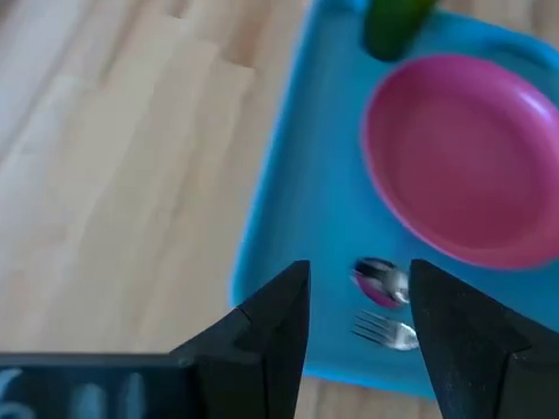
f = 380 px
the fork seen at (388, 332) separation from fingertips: 24 centimeters
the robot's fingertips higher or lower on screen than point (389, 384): higher
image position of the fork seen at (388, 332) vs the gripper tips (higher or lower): lower
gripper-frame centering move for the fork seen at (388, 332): 4 centimeters to the right and 16 centimeters down
